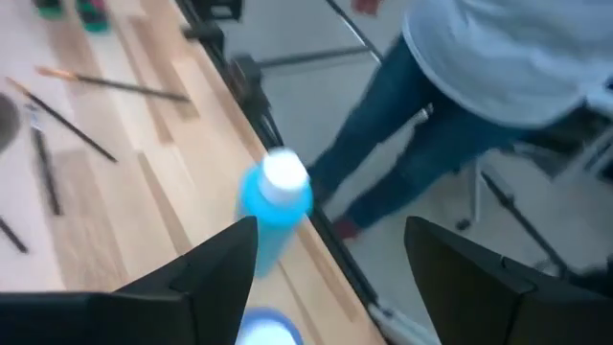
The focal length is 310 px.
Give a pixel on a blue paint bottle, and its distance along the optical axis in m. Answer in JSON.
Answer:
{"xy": [275, 200], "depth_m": 0.196}

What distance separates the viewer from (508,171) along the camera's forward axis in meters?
1.83

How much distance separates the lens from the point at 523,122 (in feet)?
2.04

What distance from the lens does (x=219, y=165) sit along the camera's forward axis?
369 mm

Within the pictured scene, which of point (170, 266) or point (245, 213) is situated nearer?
point (170, 266)

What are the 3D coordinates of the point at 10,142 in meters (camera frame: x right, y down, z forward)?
(-0.305, -0.034, 0.313)

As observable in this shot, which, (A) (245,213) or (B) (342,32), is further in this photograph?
(B) (342,32)

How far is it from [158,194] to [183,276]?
300mm

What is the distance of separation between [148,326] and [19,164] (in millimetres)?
374

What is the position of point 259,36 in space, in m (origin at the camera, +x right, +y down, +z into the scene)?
(-0.293, -0.818, 1.827)

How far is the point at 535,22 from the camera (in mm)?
481

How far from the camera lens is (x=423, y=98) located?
2.516 feet

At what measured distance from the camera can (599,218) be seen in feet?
6.08

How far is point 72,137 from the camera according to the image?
0.34 m

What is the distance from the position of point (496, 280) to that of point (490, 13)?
1.966 ft

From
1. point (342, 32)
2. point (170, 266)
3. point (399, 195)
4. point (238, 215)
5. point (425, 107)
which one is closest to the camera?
point (170, 266)

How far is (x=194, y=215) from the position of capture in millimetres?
329

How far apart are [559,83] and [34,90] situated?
771mm
